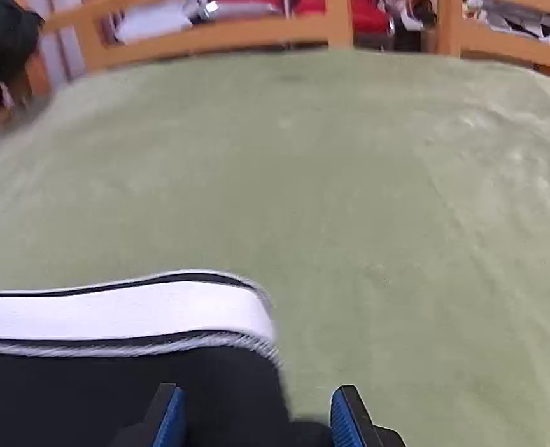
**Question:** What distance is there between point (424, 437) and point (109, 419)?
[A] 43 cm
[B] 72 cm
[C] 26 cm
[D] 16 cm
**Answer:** [D] 16 cm

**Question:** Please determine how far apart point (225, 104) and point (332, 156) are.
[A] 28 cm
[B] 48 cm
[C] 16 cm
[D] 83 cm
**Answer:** [A] 28 cm

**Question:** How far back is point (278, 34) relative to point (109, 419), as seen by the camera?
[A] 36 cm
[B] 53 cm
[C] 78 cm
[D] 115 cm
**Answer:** [C] 78 cm

